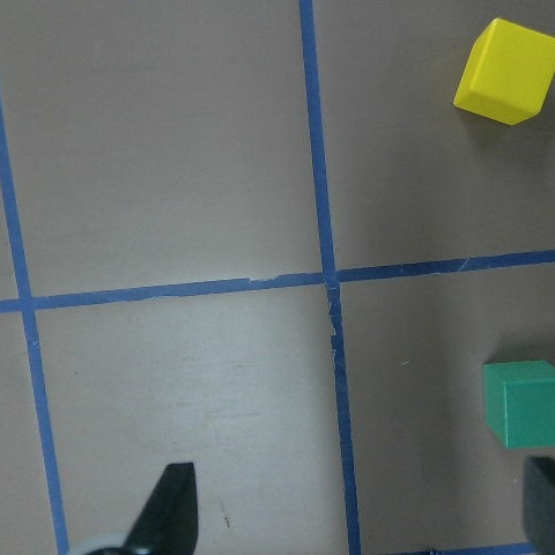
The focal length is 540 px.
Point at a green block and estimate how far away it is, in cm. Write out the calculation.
Position in the image: (527, 396)
Edges: (526, 362), (530, 446)
Apparent size = √((530 − 526)² + (446 − 362)²) = 84 px
True size ≈ 6.2 cm
Depth = focal length × true size / apparent size = 540 × 6.2 / 84 = 39.9 cm
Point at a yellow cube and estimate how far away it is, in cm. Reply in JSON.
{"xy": [512, 60], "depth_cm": 34.8}
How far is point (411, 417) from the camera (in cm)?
42.7
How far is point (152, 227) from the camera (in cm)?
41.0
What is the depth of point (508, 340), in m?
0.42
